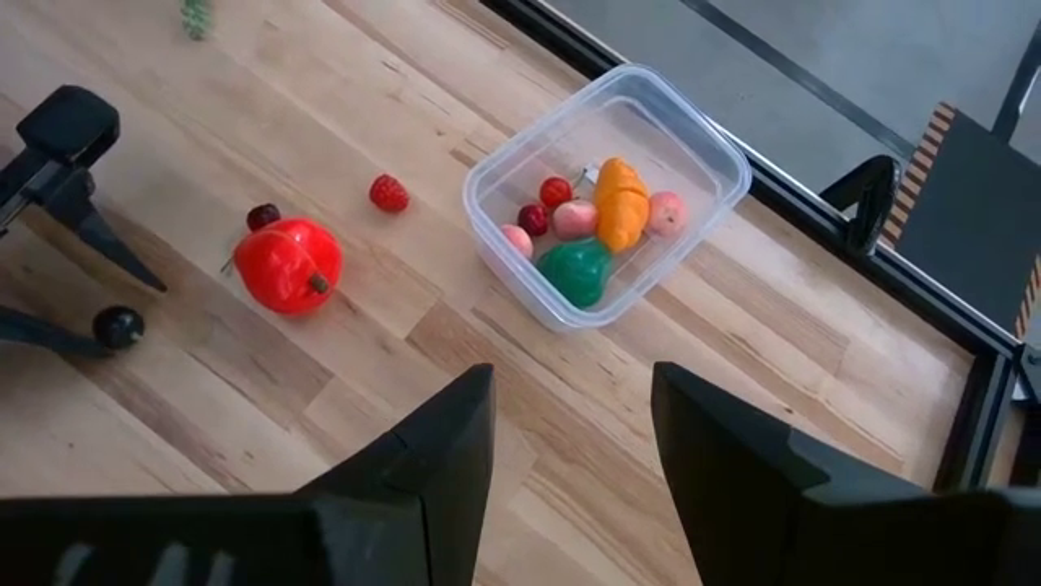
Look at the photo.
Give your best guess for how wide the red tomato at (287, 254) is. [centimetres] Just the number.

5.7

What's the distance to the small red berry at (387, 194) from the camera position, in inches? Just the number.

14.5

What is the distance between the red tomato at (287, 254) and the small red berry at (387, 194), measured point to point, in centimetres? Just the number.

8.7

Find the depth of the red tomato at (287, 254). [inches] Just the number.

12.1

